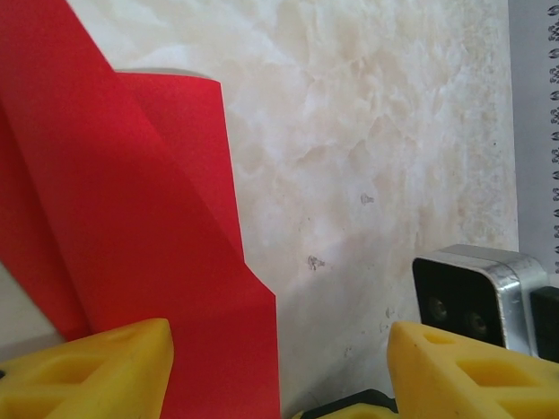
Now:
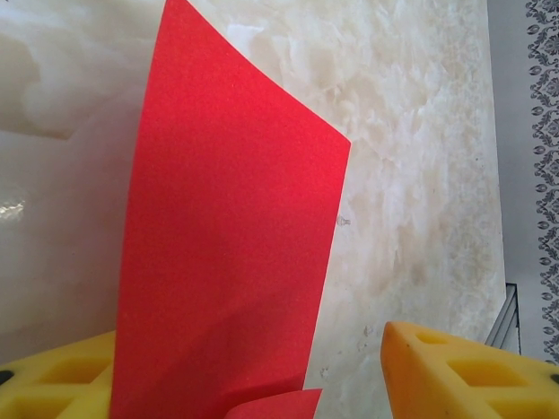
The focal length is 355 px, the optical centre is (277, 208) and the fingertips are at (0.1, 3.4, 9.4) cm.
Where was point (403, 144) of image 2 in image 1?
[424, 124]
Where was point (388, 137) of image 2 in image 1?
[410, 115]
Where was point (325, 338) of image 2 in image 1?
[349, 318]
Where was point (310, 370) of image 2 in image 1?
[334, 350]
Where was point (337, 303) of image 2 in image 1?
[361, 282]
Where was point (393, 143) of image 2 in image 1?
[415, 121]
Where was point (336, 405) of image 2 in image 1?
[357, 385]
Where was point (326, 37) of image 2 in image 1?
[351, 6]
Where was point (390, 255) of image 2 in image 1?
[411, 236]
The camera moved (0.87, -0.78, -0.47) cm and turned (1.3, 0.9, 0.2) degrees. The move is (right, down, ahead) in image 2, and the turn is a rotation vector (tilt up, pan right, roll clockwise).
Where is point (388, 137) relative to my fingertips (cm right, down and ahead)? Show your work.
Same point in image 1: (410, 115)
Lens distortion: small
With the camera's turn undone = (410, 115) rotated by (-1.3, -0.9, -0.2) degrees = (403, 124)
Disparity in x = 403 − 388 = 15 px
Pixels from centre = 403 − 277 = 126 px
Depth = (focal length × move right − pixels from centre × move ahead) / disparity = (355 × 0.87 − 126 × (-0.47)) / 15 = (308.85 − (-59.22)) / 15 = 368.07 / 15 = 24.5 cm
Right of the camera = (x − centre x) × depth / focal length = (388 − 277) × 24.5 / 355 = 7.7 cm
Down from the camera = (y − centre y) × depth / focal length = (137 − 208) × 24.5 / 355 = -4.9 cm
Offset = (right, down, depth) − fingertips = (7.7, -4.9, 24.5) − (0.1, 3.4, 9.4) = (7.6, -8.3, 15.1) cm
Would the fingertips close on that exact spot? no
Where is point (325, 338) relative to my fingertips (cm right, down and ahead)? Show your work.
Same point in image 1: (349, 318)
Lens distortion: small
With the camera's turn undone = (349, 318) rotated by (-1.3, -0.9, -0.2) degrees = (344, 326)
Disparity in x = 344 − 325 = 19 px
Pixels from centre = 344 − 277 = 67 px
Depth = (focal length × move right − pixels from centre × move ahead) / disparity = (355 × 0.87 − 67 × (-0.47)) / 19 = (308.85 − (-31.49)) / 19 = 340.34 / 19 = 17.9 cm
Right of the camera = (x − centre x) × depth / focal length = (325 − 277) × 17.9 / 355 = 2.4 cm
Down from the camera = (y − centre y) × depth / focal length = (338 − 208) × 17.9 / 355 = 6.6 cm
Offset = (right, down, depth) − fingertips = (2.4, 6.6, 17.9) − (0.1, 3.4, 9.4) = (2.3, 3.2, 8.5) cm
Would the fingertips close on that exact spot? no
